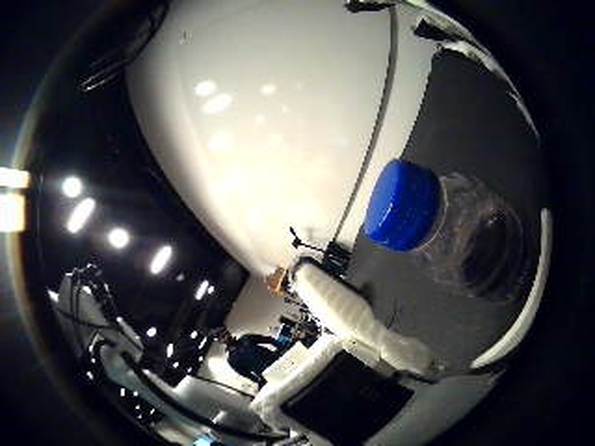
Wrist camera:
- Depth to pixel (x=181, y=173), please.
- 1736 mm.
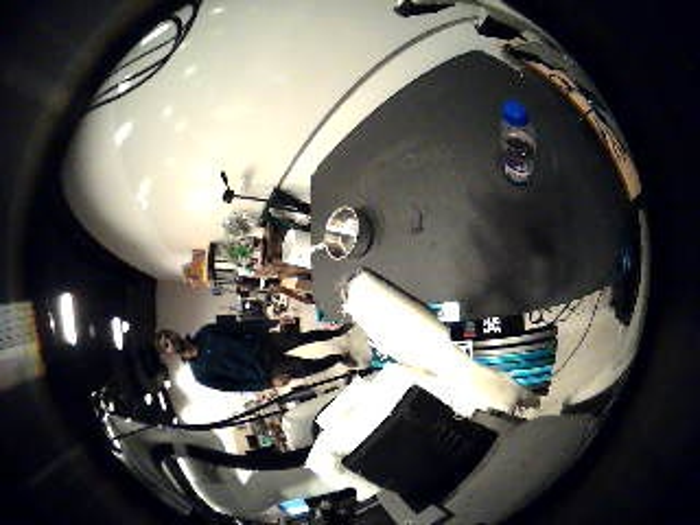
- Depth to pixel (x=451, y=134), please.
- 368 mm.
